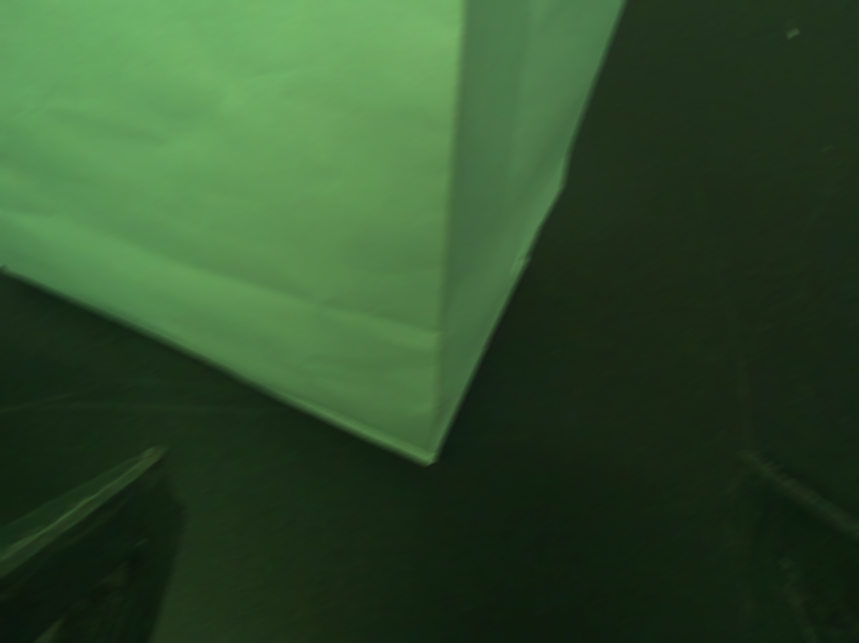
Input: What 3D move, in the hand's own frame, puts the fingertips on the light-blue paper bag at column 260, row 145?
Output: 0.036 meters left, 0.046 meters up and 0.039 meters forward
